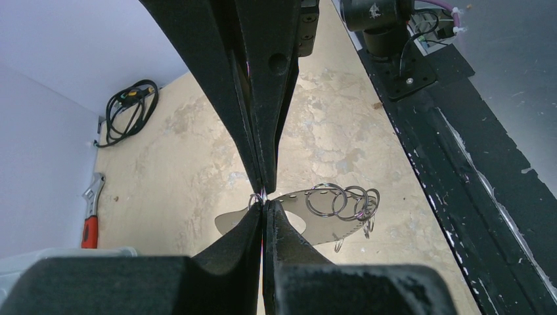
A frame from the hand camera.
**Question:** How far does the camera sit from pixel (113, 159)?
A: 28.1 in
B: 13.5 in
**Answer:** A

**Question:** distance pixel (9, 123) and pixel (409, 44)
A: 17.3 in
B: 33.2 in
**Answer:** B

**Question:** Camera distance of pixel (409, 44)?
A: 7.7 in
B: 16.8 in
**Answer:** B

**Question:** distance from camera to pixel (125, 44)?
A: 7.9 in
B: 14.6 in
C: 4.3 in
D: 26.8 in
**Answer:** D

